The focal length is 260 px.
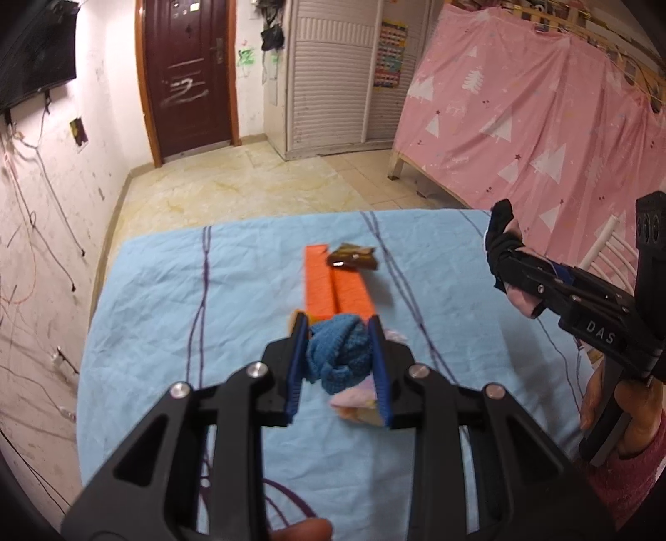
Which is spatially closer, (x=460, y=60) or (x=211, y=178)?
(x=460, y=60)

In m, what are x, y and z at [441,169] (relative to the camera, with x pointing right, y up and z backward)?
(0.675, 0.605, -1.491)

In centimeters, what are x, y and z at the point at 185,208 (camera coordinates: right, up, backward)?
(-104.4, 37.6, -151.6)

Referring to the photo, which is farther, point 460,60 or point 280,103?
point 280,103

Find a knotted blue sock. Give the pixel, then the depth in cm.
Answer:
(339, 354), 9.5 cm

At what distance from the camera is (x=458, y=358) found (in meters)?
0.206

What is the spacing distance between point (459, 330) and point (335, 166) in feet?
6.546

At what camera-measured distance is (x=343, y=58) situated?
1551 millimetres

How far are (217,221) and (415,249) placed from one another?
143.5cm

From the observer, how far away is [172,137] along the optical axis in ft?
6.071

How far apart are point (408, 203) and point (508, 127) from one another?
2.949ft

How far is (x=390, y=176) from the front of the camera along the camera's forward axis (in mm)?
1955

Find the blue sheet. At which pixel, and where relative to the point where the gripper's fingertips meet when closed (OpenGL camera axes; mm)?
(166, 300), offset (-171, -3, -84)

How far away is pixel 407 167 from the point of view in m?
2.021

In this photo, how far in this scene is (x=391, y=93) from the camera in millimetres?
2002

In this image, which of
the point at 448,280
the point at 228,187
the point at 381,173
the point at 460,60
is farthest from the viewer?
the point at 381,173

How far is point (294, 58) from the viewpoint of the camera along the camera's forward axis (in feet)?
4.585

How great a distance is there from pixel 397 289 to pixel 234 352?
0.552ft

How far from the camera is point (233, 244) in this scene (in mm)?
276
